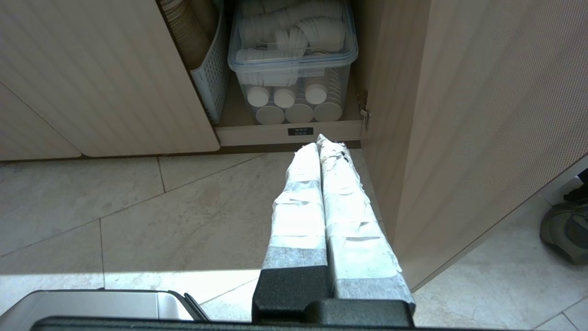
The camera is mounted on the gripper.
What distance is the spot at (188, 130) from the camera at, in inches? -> approximately 31.3 inches
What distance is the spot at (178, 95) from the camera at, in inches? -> approximately 27.2 inches
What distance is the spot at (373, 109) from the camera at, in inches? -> approximately 26.8 inches
